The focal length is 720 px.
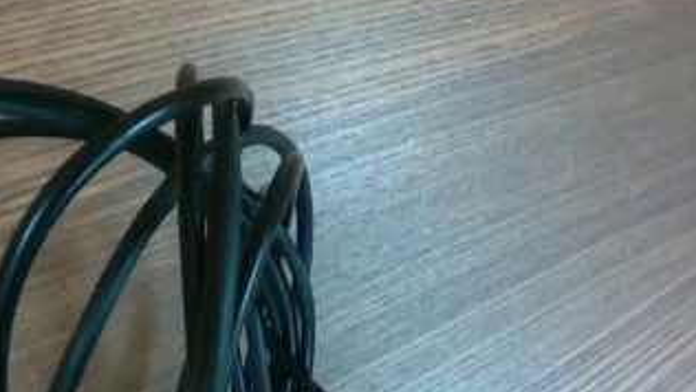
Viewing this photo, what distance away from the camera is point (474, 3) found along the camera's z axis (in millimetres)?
279

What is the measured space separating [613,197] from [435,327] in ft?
0.374

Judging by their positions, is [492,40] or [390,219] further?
[492,40]

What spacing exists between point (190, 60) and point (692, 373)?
10.84 inches

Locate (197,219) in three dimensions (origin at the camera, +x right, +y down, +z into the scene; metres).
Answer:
(-0.020, 0.003, 0.092)

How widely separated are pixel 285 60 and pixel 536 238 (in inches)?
5.04

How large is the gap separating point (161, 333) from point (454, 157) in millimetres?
127

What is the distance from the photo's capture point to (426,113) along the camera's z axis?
260 mm

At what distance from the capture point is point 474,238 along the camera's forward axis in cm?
27.1

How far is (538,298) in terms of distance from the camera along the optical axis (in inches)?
11.45

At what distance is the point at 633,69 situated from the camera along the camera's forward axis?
13.35 inches

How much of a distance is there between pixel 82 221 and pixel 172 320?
3.8 cm

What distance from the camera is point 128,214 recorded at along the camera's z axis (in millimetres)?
187

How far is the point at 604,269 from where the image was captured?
0.318 meters

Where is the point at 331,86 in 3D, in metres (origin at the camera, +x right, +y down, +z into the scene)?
(-0.006, -0.035, 0.234)

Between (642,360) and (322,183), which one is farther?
(642,360)

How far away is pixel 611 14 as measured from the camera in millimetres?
332

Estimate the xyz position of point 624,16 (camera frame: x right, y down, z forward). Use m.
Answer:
(0.117, -0.078, 0.338)

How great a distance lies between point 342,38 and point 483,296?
107 mm

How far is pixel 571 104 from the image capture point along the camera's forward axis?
1.022ft

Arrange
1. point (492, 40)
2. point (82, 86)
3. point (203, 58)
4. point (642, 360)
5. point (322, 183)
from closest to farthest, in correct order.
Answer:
point (82, 86) < point (203, 58) < point (322, 183) < point (492, 40) < point (642, 360)

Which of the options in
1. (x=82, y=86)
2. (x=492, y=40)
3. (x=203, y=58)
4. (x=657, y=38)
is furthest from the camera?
(x=657, y=38)
